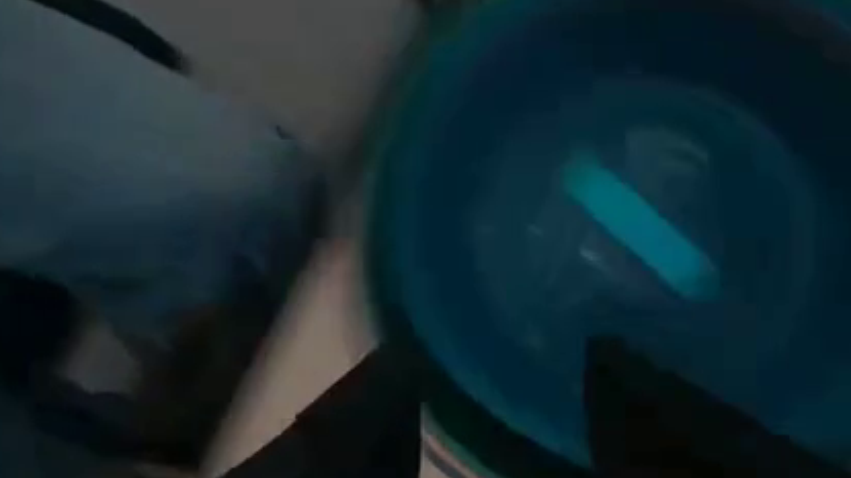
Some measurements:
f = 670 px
- distance, fingertips to the round teal-blue bowl at (696, 214) (cm): 9.8
